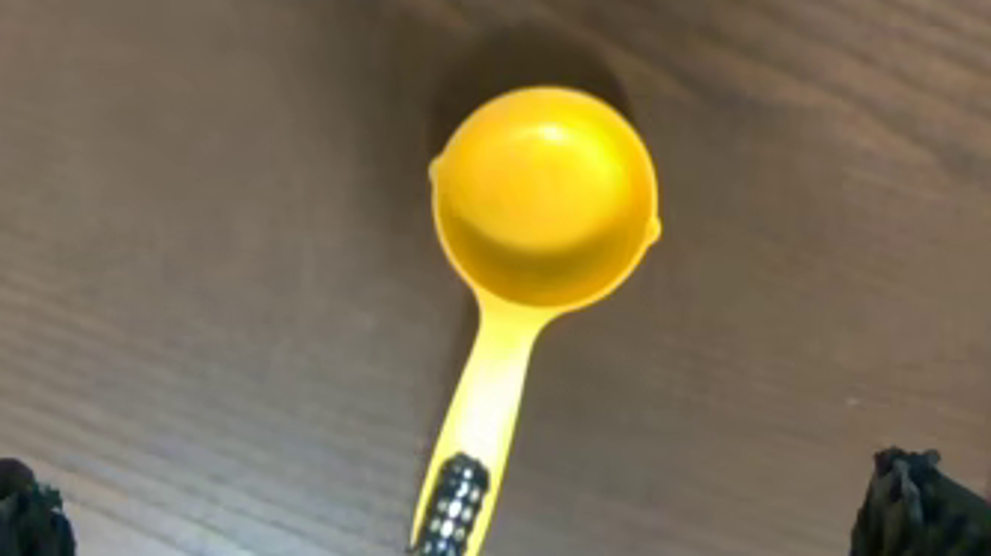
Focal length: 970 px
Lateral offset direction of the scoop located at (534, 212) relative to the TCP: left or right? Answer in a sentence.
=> With the gripper as reference, the scoop located at (534, 212) sits to the right.
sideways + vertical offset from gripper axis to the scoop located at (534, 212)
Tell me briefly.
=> Move 20 mm to the right and 70 mm down.
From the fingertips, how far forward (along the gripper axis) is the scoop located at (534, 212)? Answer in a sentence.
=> The axial distance from the jaws to the scoop located at (534, 212) is 200 mm.
